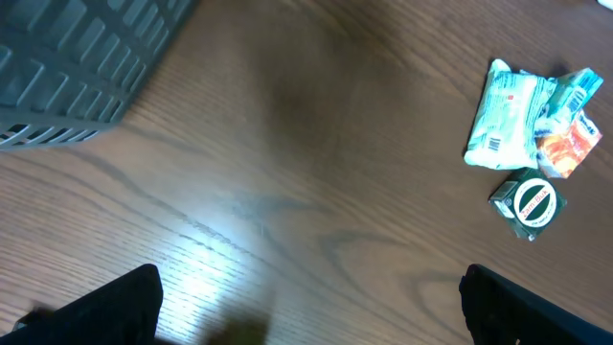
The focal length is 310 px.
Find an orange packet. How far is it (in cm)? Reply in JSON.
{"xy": [567, 144], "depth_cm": 35.1}
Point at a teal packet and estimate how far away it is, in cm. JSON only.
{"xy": [507, 121], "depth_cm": 34.2}
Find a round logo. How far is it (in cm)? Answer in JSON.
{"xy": [529, 203], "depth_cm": 35.3}
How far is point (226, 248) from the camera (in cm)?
32.7
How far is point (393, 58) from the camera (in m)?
0.350
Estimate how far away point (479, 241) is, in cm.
37.1
